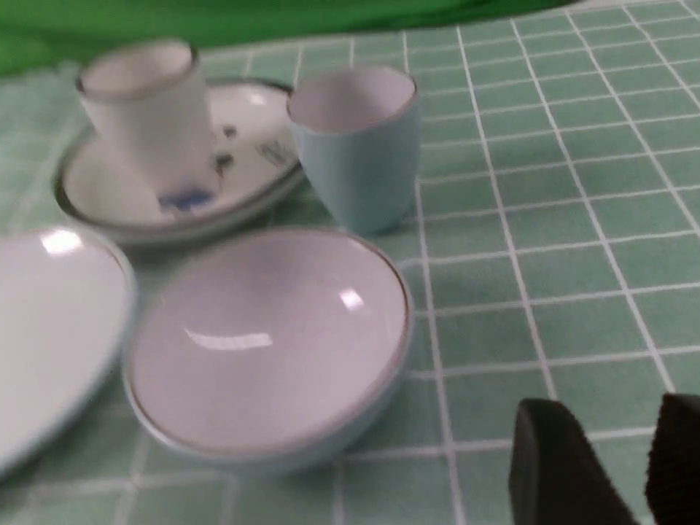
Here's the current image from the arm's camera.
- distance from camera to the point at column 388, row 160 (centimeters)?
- It's about 35.3 cm away.
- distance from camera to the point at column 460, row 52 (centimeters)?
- It's about 56.6 cm away.
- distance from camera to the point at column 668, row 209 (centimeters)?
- It's about 36.8 cm away.
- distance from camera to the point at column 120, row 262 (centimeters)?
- It's about 38.5 cm away.
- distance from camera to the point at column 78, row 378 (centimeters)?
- It's about 33.0 cm away.
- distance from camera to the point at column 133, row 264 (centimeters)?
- It's about 41.8 cm away.
